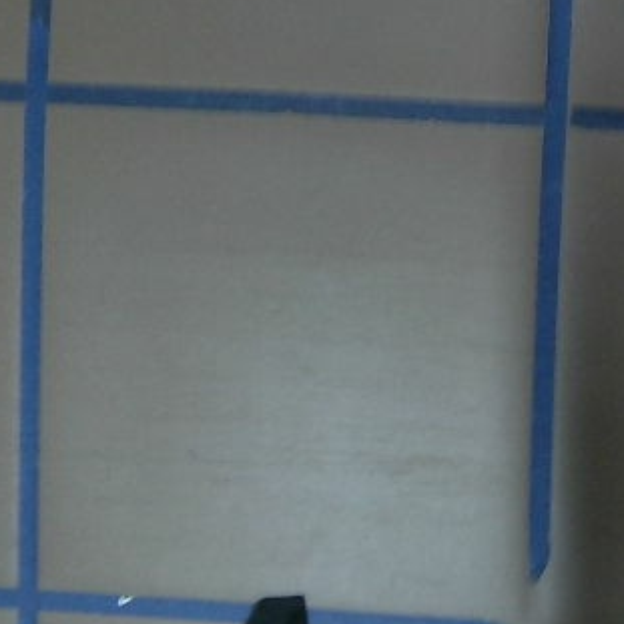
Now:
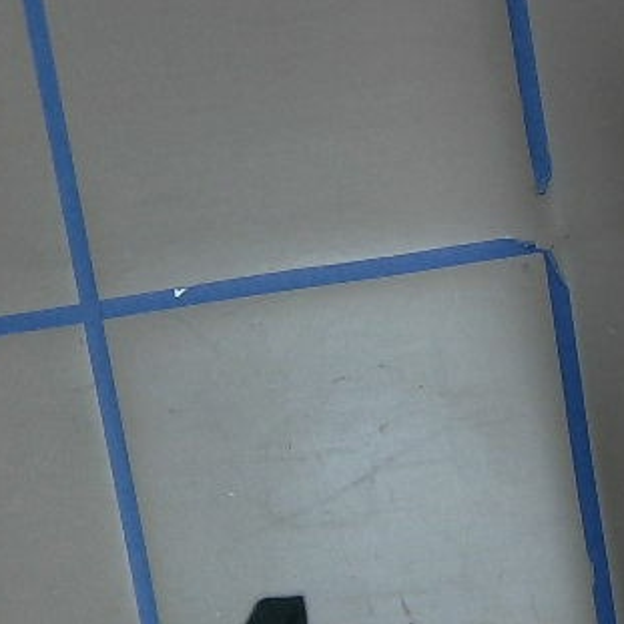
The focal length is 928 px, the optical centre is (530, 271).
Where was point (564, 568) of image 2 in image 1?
out of view
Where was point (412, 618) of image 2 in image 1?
out of view
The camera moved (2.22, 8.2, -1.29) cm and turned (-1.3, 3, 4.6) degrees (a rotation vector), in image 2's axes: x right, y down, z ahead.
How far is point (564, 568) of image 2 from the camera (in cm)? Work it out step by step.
Same point in image 1: out of view, so can't triangulate
Depth by eye ~ 49.2 cm
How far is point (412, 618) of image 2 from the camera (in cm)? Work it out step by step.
Same point in image 1: out of view, so can't triangulate
Depth by eye ~ 49.4 cm
